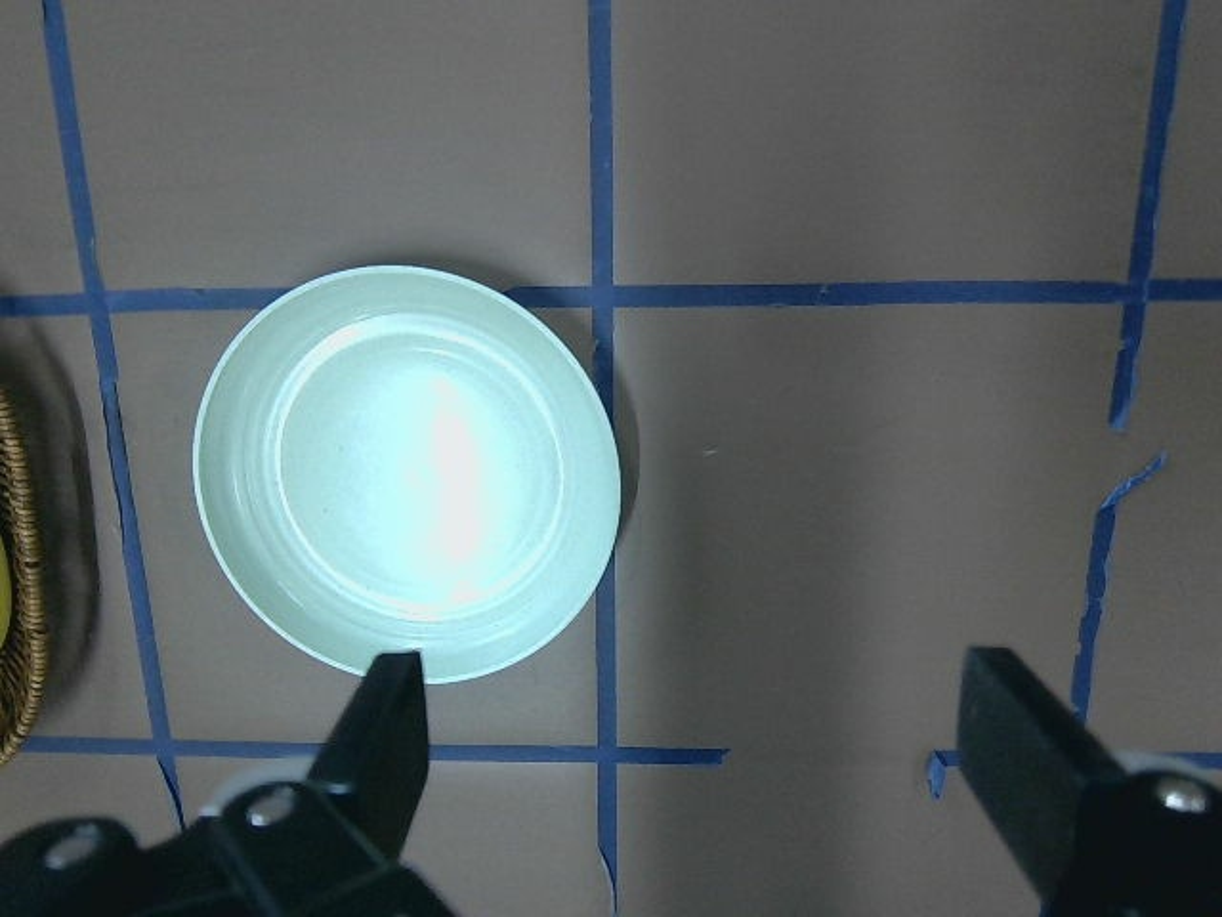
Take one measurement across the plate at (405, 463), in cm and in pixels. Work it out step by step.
Actual span ≈ 19.7 cm
Edge pixels: (193, 446), (619, 498)
Span in the image = √((619 − 193)² + (498 − 446)²) = 429 px
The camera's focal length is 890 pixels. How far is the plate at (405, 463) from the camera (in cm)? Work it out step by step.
Distance = focal length × actual span / span in the image = 890 × 19.7 / 429 = 40.9 cm
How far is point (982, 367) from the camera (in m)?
0.407
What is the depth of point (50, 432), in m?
0.434
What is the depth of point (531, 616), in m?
0.431
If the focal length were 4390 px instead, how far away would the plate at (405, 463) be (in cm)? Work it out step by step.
Distance = focal length × actual span / span in the image = 4390 × 19.7 / 429 = 201.6 cm
